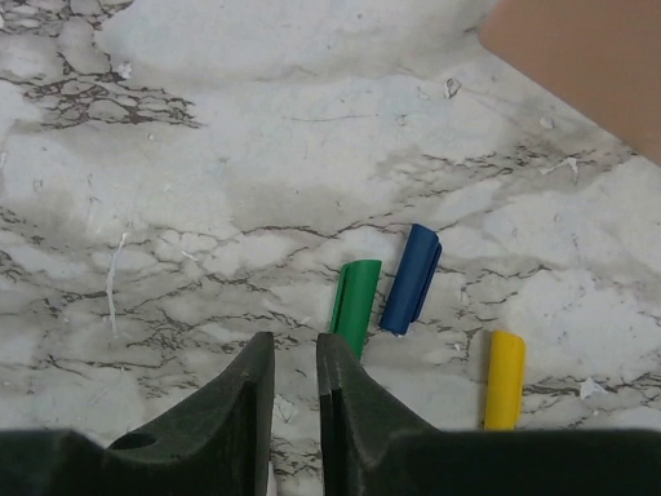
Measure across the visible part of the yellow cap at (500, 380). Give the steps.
Actual span ≈ 1.2 cm
Edges: (488, 379), (521, 382)
Span in the image = sqrt((521 - 488)^2 + (382 - 379)^2) = 33 px
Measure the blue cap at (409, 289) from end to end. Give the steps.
Actual span ≈ 4.1 cm
Edges: (395, 332), (429, 230)
Span in the image = sqrt((429 - 395)^2 + (332 - 230)^2) = 108 px
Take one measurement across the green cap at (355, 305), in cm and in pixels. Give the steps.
Actual span ≈ 1.5 cm
Edges: (334, 302), (371, 309)
Span in the image = sqrt((371 - 334)^2 + (309 - 302)^2) = 38 px
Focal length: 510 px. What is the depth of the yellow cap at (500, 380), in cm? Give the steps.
Depth = focal length * actual span / span in the image = 510 * 1.2 / 33 = 18.5 cm
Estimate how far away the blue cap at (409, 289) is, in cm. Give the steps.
Depth = focal length * actual span / span in the image = 510 * 4.1 / 108 = 19.4 cm
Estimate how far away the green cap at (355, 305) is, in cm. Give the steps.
Depth = focal length * actual span / span in the image = 510 * 1.5 / 38 = 20.1 cm
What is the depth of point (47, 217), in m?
0.198
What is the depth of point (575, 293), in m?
0.204
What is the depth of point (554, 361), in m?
0.202
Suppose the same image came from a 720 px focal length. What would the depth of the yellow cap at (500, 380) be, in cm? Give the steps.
Depth = focal length * actual span / span in the image = 720 * 1.2 / 33 = 26.2 cm
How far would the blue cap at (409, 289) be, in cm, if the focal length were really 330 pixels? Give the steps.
Depth = focal length * actual span / span in the image = 330 * 4.1 / 108 = 12.5 cm
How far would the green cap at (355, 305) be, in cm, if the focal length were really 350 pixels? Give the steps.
Depth = focal length * actual span / span in the image = 350 * 1.5 / 38 = 13.8 cm
